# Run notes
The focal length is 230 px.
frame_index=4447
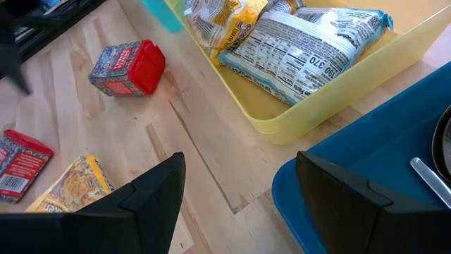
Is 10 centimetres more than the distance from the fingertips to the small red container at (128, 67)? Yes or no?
No.
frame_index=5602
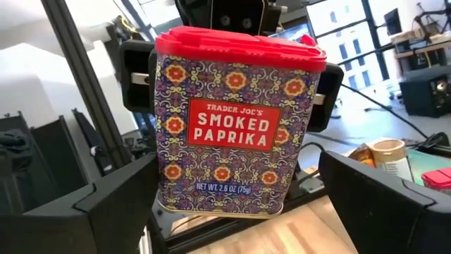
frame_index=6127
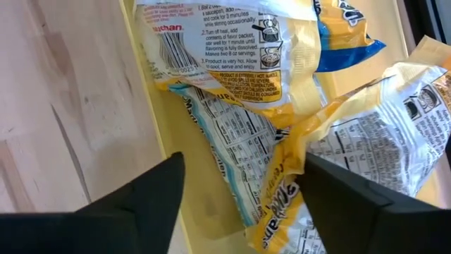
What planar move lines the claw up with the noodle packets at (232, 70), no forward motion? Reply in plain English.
Getting the TCP in line with the noodle packets at (232, 70) takes 0.7 centimetres left and 4.2 centimetres up.
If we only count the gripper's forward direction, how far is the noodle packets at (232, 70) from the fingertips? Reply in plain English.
In the gripper's forward direction, the gap from the tips to the noodle packets at (232, 70) measures 0.9 centimetres.
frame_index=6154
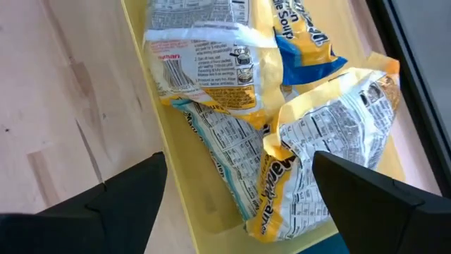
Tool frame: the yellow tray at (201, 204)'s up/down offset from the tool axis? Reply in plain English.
In the gripper's frame, the yellow tray at (201, 204) sits relative to its pointing line, up or down, at 9.1 centimetres down.
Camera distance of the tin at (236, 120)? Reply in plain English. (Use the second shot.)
The distance between the camera and the tin at (236, 120) comes out to 8.7 centimetres.
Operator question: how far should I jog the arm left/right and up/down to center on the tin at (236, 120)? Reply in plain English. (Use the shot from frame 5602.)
Aligning the claw with the tin at (236, 120) in the gripper's frame takes 0.6 centimetres left and 2.7 centimetres up.
